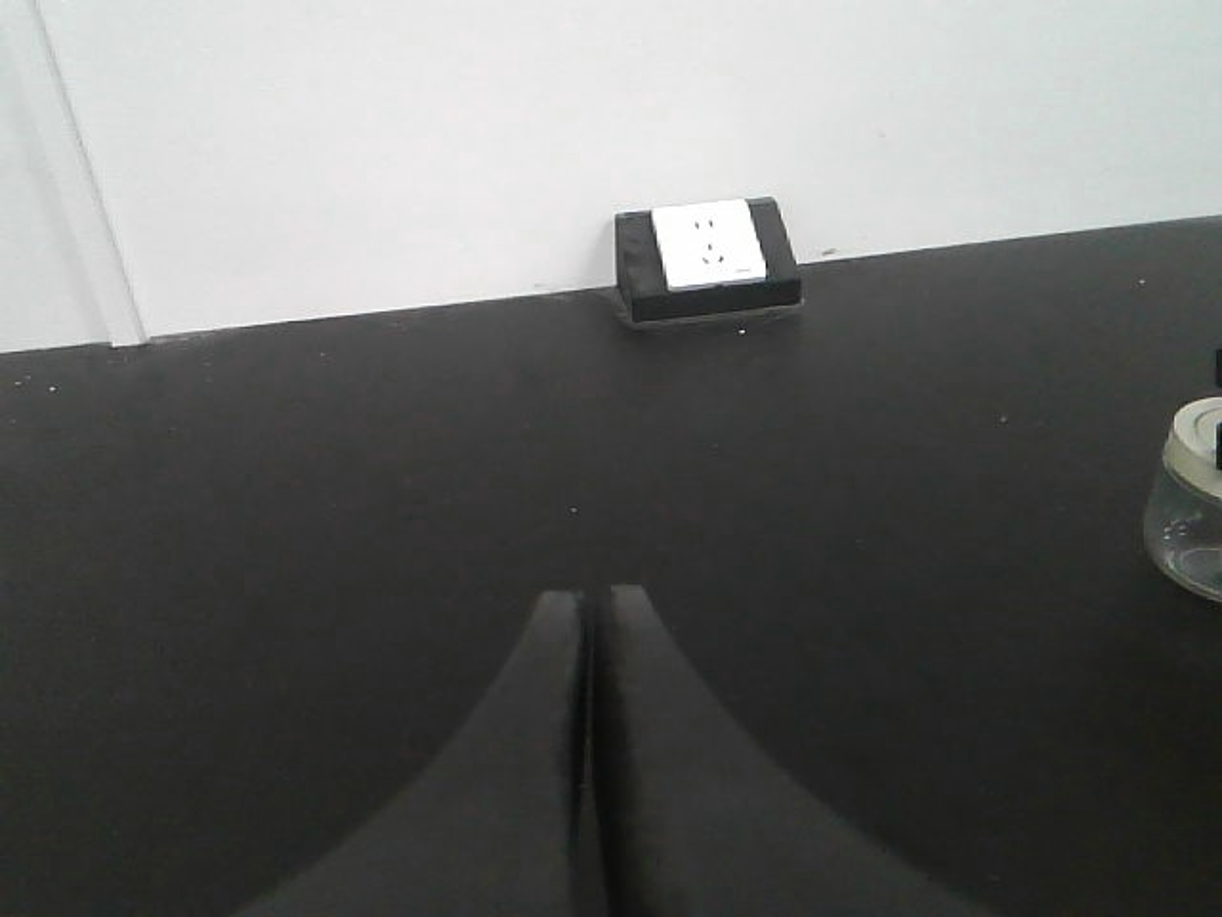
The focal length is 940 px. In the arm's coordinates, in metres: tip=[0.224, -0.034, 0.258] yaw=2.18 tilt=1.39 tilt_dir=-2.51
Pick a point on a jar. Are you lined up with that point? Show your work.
Jar: pixel (1188, 509)
Where the gripper would land if lowered straight down: below the picture
Gap right in the picture: about 0.269 m
Gap up in the picture: about 0.267 m
Picture right, in the arm's axes = (cos(yaw), sin(yaw)) = (cos(2.18), sin(2.18)) = (-0.572, 0.820)
Picture up, in the arm's axes = (-sin(yaw), cos(yaw)) = (-0.820, -0.572)
Move = gap right * picture right + gap up * picture up = 0.269 * (-0.572, 0.820) + 0.267 * (-0.820, -0.572) = (-0.373, 0.068) m
Target = tip + move = (0.224, -0.034) + (-0.373, 0.068) = (-0.149, 0.034) m
Length of the move = sqrt((-0.373)^2 + 0.068^2) = 0.379 m
Lined up (within 0.02 m)? 0.379 >= 0.02, so no
